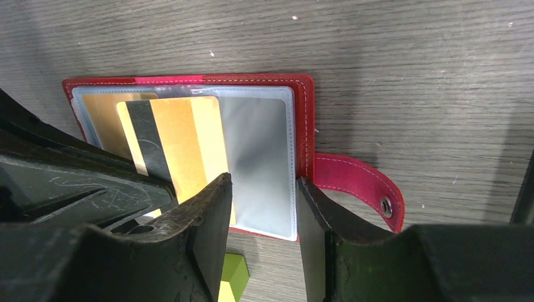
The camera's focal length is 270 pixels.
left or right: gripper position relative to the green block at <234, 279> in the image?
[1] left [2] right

2

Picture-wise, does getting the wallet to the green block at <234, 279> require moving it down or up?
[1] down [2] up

1

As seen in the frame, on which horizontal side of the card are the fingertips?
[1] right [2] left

1

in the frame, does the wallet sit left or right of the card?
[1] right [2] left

1

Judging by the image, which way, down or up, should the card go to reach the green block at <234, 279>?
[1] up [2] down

2

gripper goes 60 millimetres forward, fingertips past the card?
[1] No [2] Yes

2

